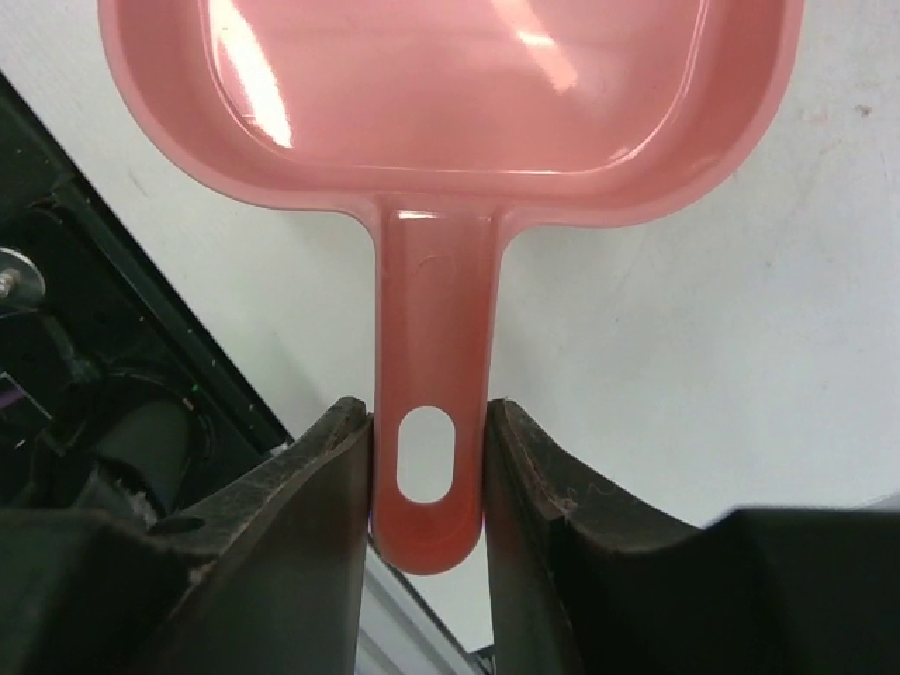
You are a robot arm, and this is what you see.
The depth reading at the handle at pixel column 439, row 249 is 12.1 cm.
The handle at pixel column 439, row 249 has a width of 2.3 cm.
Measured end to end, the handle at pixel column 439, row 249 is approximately 8.0 cm.
